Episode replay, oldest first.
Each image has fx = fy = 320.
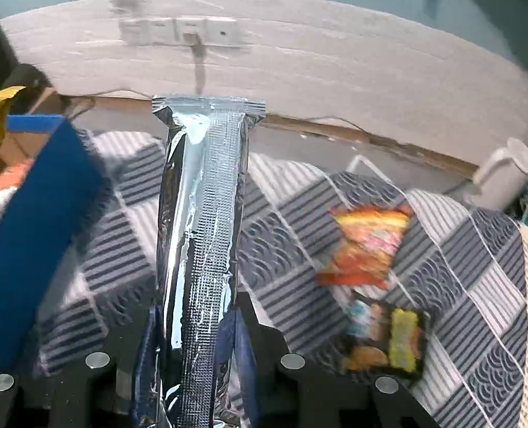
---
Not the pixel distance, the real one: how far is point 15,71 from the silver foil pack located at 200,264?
118.7 cm
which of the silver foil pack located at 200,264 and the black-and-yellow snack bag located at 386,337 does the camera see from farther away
the black-and-yellow snack bag
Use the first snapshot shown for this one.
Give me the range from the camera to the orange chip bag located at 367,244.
28.6 cm
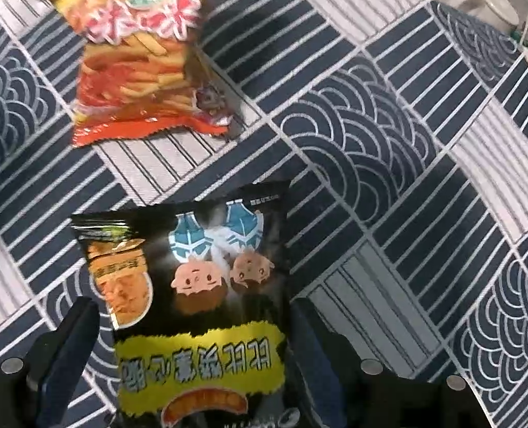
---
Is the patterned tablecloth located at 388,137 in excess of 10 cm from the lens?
yes
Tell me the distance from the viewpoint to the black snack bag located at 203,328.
10.2 cm
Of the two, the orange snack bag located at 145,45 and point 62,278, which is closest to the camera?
the orange snack bag located at 145,45
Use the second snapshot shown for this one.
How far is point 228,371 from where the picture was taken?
9.9 cm
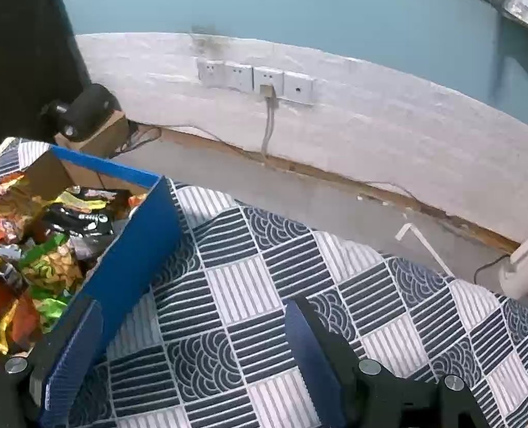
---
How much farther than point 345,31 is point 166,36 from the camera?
16.2 cm
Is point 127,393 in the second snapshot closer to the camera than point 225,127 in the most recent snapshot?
yes
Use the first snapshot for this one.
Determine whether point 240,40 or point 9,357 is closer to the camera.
point 9,357
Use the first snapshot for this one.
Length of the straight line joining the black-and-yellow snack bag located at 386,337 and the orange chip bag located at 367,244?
9.2 cm
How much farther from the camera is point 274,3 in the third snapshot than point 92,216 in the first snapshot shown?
30.6 cm
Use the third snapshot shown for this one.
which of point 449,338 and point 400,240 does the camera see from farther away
point 400,240
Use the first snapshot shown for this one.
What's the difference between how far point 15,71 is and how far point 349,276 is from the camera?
46.3 cm
